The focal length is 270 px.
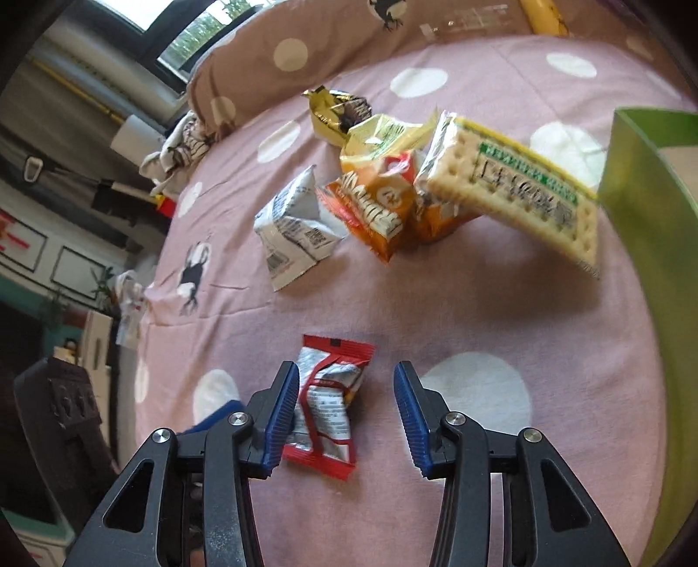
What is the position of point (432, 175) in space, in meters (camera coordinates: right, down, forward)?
(0.039, -0.056, 0.109)

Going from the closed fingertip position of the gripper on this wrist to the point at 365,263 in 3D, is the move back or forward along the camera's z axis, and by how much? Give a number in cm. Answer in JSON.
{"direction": "forward", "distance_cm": 5.0}

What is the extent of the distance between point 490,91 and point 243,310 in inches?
12.32

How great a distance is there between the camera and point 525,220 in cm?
9.9

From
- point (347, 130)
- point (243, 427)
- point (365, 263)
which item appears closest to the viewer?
point (243, 427)

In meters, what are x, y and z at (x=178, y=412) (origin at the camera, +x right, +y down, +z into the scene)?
(-0.177, 0.120, 0.224)

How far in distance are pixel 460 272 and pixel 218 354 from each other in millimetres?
207

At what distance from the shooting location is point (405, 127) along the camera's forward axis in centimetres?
15.3

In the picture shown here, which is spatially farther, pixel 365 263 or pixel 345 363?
pixel 365 263

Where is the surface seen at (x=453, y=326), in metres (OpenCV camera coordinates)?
(0.057, 0.015, 0.137)

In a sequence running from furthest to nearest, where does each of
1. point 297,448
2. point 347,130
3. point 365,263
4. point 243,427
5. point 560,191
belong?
point 347,130
point 365,263
point 297,448
point 560,191
point 243,427

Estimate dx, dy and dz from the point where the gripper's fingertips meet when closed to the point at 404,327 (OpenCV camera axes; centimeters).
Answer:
(3.1, -2.0, 2.1)

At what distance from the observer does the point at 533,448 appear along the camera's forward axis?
0.188ft

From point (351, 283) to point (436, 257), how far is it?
0.058m

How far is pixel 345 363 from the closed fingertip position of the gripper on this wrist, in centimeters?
0.8

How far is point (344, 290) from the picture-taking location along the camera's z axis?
0.592ft

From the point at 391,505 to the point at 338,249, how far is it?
0.566 feet

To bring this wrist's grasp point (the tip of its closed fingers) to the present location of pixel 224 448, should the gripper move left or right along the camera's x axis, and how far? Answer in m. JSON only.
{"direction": "left", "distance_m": 0.036}

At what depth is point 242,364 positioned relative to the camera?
8.00 inches

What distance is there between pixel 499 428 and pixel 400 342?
73 millimetres

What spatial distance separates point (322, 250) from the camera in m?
0.191

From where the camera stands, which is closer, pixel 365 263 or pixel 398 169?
pixel 398 169

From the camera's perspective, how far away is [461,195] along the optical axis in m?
0.106

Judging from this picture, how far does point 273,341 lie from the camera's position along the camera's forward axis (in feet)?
0.641

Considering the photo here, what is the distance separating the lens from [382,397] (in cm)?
14.2

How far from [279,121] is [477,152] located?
1.100ft

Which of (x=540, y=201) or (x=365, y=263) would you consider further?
(x=365, y=263)
